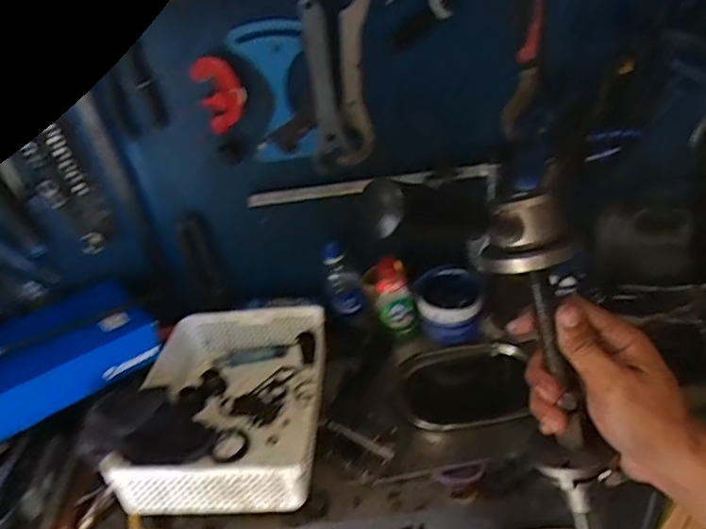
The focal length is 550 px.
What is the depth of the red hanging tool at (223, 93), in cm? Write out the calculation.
Opposite edges: (200, 56), (230, 129)
True size parallel to the image plane ≈ 11.0 cm
Size in pixels = sqrt((230 - 200)^2 + (129 - 56)^2) = 79 px
Distance from the camera = focal length * true size / size in pixels = 550 * 11.0 / 79 = 76.6 cm
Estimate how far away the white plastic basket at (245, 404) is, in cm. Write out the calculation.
Opposite edges: (99, 462), (313, 462)
True size parallel to the image plane ≈ 31.3 cm
Size in pixels = 313 - 99 = 214 px
Distance from the camera = focal length * true size / size in pixels = 550 * 31.3 / 214 = 80.4 cm
